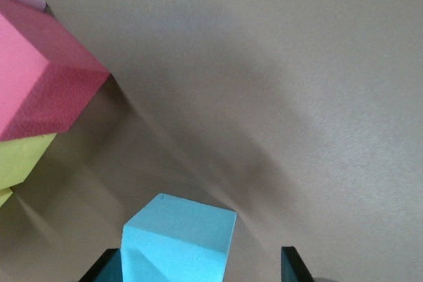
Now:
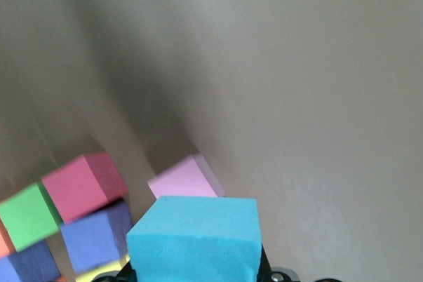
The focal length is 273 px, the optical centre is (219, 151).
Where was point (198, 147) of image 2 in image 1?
out of view
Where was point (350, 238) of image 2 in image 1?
[286, 2]
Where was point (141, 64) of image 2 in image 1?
out of view
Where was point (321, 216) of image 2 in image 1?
out of view
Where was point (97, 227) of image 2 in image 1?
out of view
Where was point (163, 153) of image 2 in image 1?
out of view
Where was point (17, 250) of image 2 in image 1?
out of view
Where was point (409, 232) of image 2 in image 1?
out of view
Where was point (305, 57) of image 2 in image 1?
out of view
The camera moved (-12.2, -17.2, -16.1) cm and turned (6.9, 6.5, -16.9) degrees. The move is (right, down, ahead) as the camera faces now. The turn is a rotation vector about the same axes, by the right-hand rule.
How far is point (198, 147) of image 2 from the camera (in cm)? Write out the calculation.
Match in image 1: out of view, so can't triangulate
Estimated depth: about 35.7 cm
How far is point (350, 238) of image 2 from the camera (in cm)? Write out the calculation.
Match in image 1: (286, 2)
Lens distortion: small
Corrected for the turn = (286, 2) rotated by (-6.9, -6.5, 16.9) degrees = (284, 64)
Shift in y = 64 - 238 = -174 px
Pixels from centre = 64 - 151 = -87 px
Depth = (focal length * move down - pixels from centre * move ahead) / shift = (273 * (-17.2) - (-87) * (-16.1)) / (-174) = (-4695.6 - 1400.7) / (-174) = -6096.3 / (-174) = 35.0 cm
